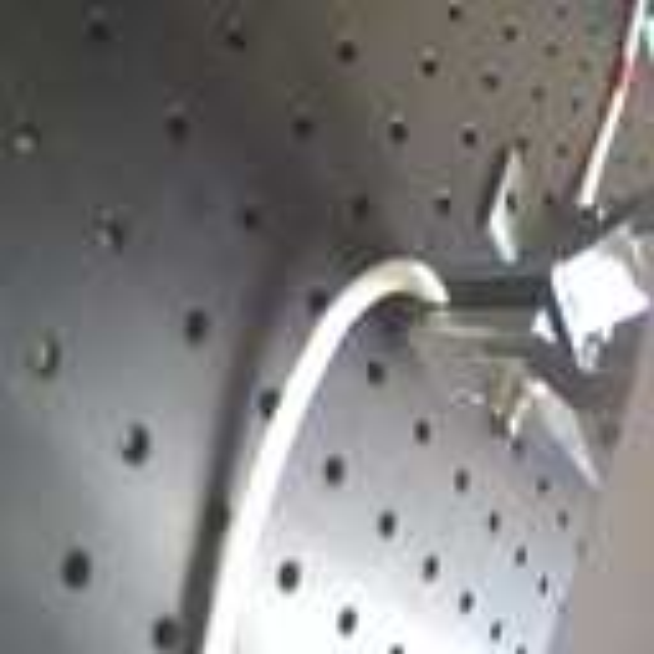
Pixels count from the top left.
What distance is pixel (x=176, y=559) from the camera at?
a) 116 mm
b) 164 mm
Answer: a
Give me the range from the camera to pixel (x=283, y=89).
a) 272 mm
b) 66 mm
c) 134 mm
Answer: c
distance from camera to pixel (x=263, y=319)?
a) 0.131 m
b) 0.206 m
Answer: a
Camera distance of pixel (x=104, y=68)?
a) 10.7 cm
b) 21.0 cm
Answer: a
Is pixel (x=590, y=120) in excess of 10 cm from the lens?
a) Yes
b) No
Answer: a
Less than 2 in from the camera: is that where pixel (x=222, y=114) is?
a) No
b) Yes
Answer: a
